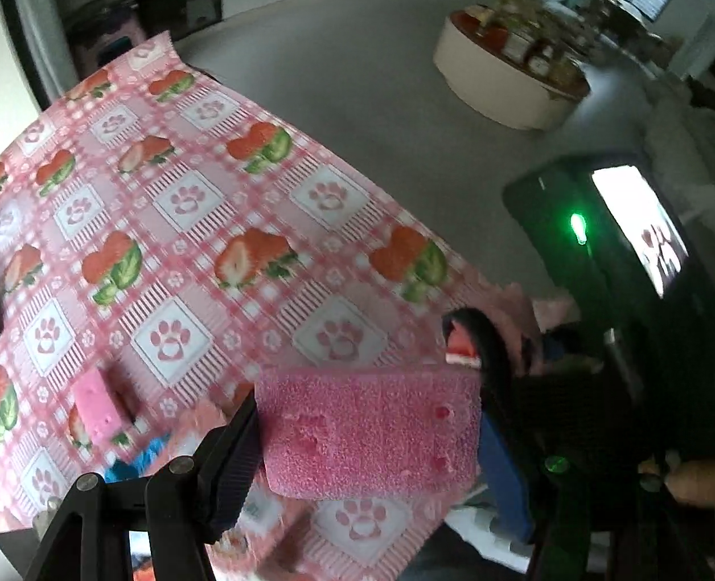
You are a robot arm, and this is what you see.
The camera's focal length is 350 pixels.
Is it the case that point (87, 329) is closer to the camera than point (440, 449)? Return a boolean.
False
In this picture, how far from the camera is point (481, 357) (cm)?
18.2
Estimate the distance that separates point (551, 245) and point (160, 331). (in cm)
34.7
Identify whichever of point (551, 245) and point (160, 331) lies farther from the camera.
point (160, 331)
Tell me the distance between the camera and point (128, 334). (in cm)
30.9
